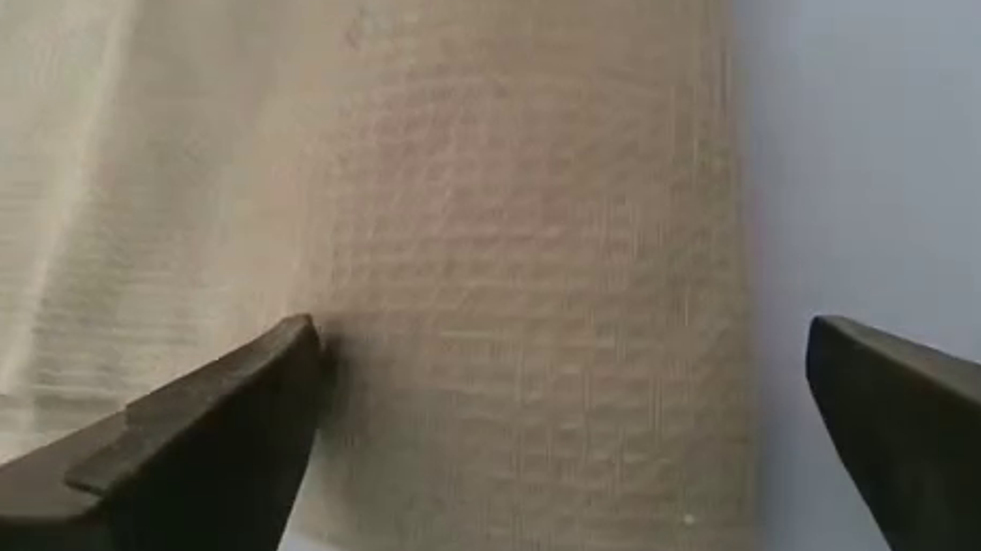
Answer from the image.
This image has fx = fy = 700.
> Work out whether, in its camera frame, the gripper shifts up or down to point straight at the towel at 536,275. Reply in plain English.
To point right at the towel at 536,275, the image-frame shift for the gripper is up.
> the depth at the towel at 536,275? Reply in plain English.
The towel at 536,275 sits 10.7 cm from the camera.
